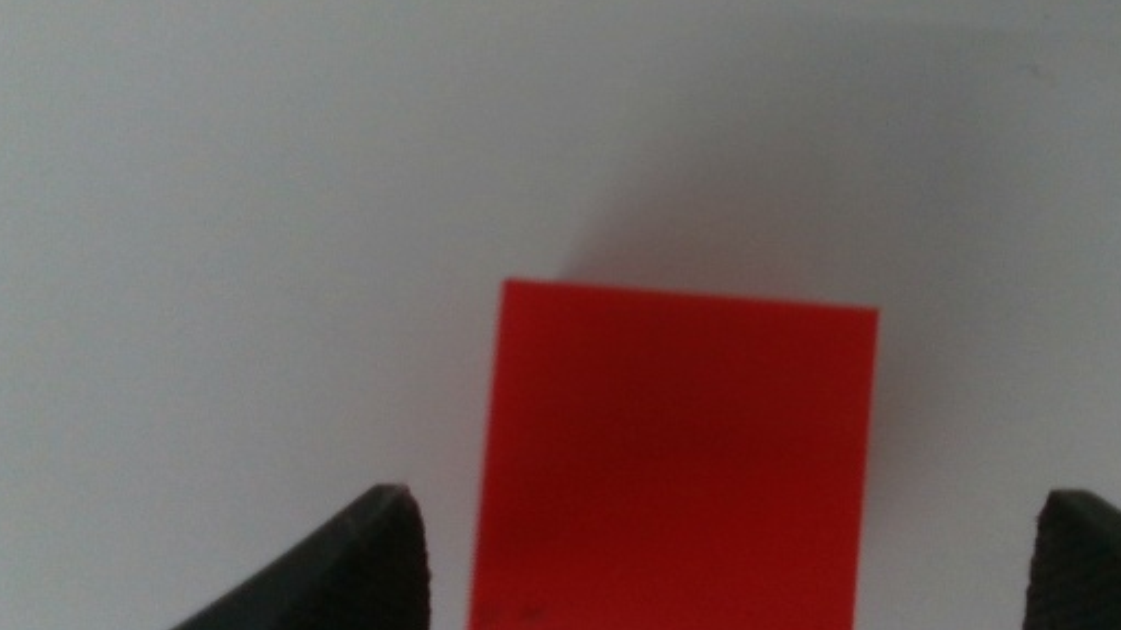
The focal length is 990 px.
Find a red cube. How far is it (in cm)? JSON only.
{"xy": [667, 538], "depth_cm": 13.3}
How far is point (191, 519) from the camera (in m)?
0.172
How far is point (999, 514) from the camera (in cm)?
17.3
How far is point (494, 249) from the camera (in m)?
0.174
